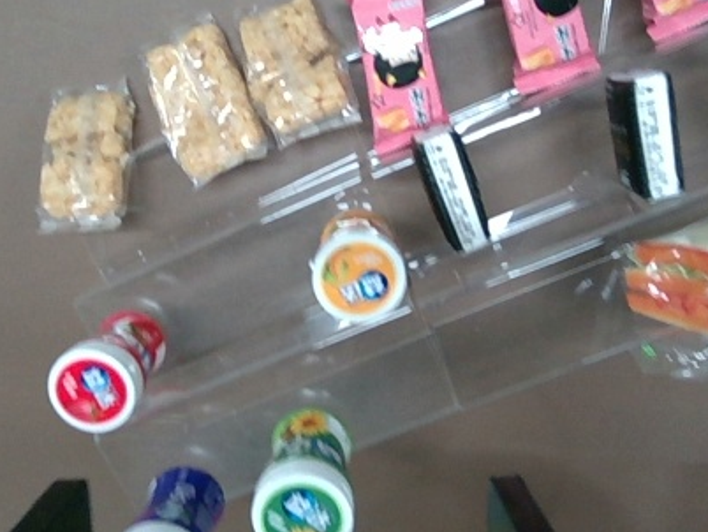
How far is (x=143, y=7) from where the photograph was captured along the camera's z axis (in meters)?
0.519

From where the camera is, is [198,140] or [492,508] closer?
[492,508]

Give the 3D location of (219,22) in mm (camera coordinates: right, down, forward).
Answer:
(-105, -190, 520)

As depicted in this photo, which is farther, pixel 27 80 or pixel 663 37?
pixel 27 80

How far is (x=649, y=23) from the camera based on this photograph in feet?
1.555

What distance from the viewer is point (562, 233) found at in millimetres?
546

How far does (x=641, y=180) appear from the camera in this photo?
0.411m

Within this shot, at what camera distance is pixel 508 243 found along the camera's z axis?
550 millimetres

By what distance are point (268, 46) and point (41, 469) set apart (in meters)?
0.434

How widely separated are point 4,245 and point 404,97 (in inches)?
14.19

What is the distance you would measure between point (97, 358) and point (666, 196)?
0.357 m

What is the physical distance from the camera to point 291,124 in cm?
48.7

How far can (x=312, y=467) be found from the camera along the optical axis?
366 mm

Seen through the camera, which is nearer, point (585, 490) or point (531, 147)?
point (531, 147)

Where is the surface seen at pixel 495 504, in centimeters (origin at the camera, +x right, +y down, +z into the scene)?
(2.7, 4.5, 13.0)

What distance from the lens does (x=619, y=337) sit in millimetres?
430

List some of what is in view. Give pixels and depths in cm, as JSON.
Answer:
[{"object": "green gum", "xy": [302, 502], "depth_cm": 36.2}]

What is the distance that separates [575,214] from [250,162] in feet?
0.865
